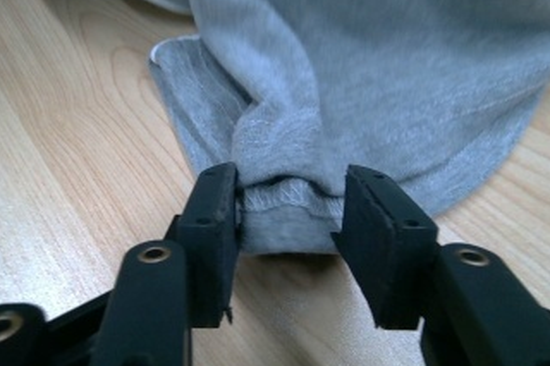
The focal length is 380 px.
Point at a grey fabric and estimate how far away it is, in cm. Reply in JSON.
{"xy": [384, 74], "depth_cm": 14.3}
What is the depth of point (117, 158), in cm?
12.9
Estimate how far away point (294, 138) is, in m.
0.106
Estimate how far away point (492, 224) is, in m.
0.121
